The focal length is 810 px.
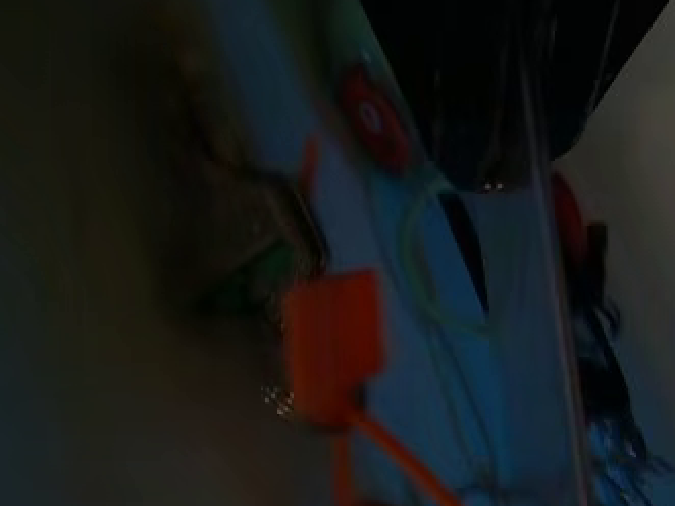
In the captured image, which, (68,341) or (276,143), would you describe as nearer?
(68,341)

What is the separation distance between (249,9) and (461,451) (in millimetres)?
101

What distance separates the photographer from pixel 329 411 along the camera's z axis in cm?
12.6

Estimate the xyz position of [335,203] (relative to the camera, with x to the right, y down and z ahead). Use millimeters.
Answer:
(0, -10, 165)

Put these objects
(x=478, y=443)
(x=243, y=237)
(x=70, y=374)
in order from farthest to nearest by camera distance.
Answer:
(x=478, y=443), (x=243, y=237), (x=70, y=374)

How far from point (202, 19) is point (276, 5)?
0.037 meters

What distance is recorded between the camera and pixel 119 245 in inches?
4.20

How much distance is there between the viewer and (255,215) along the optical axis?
0.439 feet

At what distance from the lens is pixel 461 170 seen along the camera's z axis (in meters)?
0.092

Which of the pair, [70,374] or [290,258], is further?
[290,258]

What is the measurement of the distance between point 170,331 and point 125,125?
0.030 m

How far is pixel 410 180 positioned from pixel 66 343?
0.399ft

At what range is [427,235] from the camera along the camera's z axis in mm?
202

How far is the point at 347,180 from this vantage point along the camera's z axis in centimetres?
17.6

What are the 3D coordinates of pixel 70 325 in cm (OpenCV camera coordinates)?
(-3.0, 0.8, 9.4)

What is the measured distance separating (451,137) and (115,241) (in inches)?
1.81

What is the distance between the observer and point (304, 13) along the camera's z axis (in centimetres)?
19.1

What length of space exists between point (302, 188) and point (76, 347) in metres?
0.068

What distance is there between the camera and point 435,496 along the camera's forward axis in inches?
5.88

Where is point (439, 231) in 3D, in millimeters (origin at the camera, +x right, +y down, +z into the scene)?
(27, -5, 209)

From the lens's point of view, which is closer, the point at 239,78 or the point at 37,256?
the point at 37,256

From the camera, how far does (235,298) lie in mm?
122

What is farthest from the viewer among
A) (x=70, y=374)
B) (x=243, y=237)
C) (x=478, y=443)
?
(x=478, y=443)
